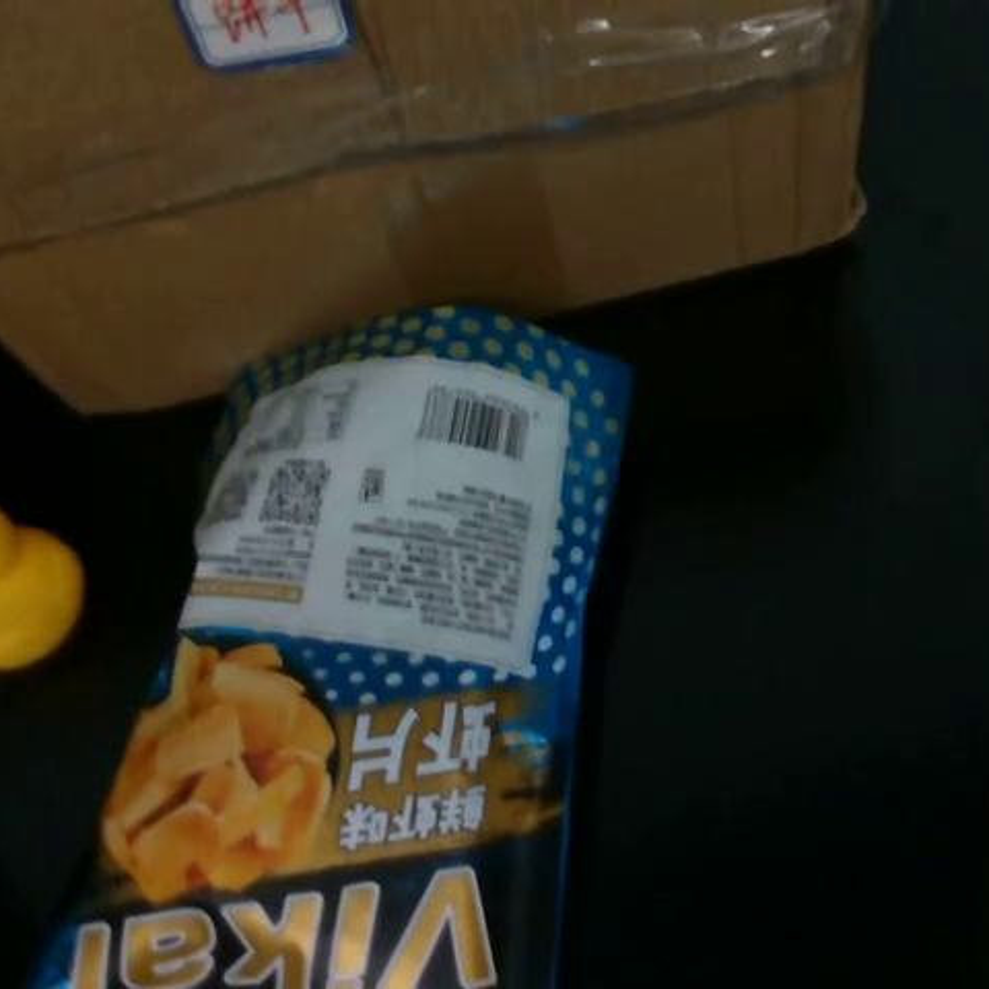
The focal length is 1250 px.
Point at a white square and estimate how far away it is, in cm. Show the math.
Location: (237, 31)
Endpoints: (190, 33), (349, 33)
Span in the image = 349 - 190 = 159 px
True span ≈ 3.7 cm
Depth = focal length · true span / span in the image = 1250 · 3.7 / 159 = 29.1 cm
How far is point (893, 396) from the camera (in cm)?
40.7
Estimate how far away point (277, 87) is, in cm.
32.1
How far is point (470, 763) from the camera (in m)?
0.340
